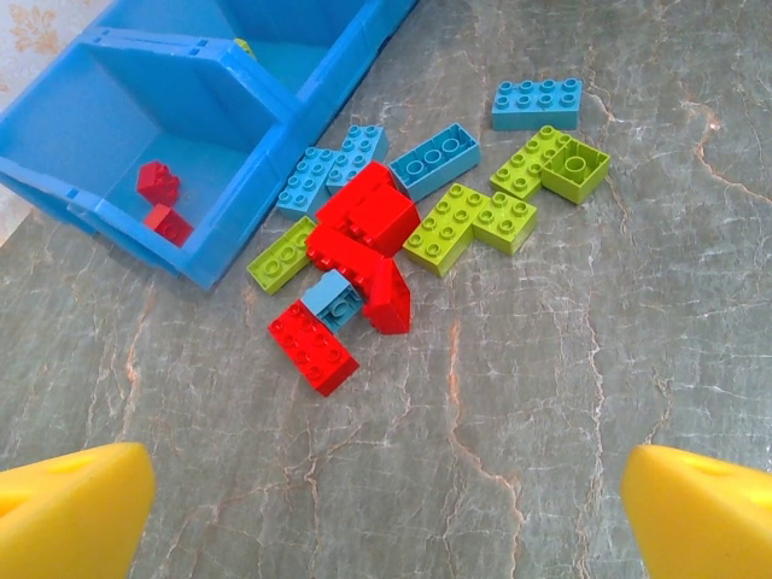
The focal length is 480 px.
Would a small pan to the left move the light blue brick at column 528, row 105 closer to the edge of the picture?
yes
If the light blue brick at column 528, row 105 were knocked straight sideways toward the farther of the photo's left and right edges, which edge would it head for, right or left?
left
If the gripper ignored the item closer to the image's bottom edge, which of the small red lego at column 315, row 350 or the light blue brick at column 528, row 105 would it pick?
the light blue brick
